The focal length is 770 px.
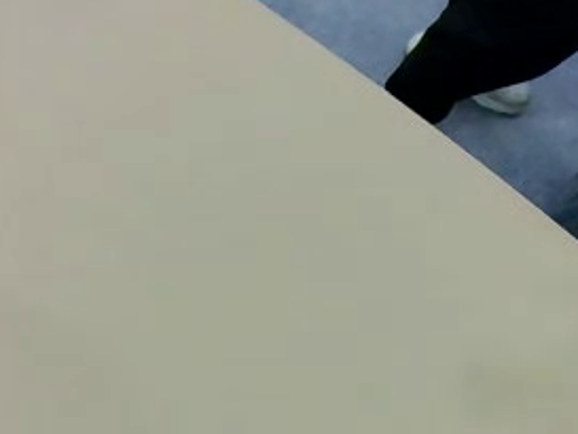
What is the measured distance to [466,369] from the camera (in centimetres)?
68.8

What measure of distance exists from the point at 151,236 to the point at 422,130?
0.285m

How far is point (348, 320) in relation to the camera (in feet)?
2.257

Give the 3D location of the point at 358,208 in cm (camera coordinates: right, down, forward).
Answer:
(6.6, -0.9, 72.3)

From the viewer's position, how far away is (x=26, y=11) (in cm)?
74.7

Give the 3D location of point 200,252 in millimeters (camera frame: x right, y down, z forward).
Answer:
(-80, 31, 690)

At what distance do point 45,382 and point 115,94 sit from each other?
0.920ft

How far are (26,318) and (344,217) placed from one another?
0.305m

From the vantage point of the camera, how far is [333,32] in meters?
1.777

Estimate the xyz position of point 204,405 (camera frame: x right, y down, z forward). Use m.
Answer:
(-0.075, 0.162, 0.649)

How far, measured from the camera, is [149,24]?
2.486 feet

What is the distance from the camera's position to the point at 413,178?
29.15 inches

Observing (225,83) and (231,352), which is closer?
(231,352)

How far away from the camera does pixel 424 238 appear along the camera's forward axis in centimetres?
72.2

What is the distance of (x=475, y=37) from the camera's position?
1.198 meters

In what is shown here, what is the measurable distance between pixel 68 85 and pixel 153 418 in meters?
0.330

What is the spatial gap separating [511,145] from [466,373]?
121.7cm

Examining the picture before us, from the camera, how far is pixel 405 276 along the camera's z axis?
708 millimetres

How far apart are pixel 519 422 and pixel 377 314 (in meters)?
0.170
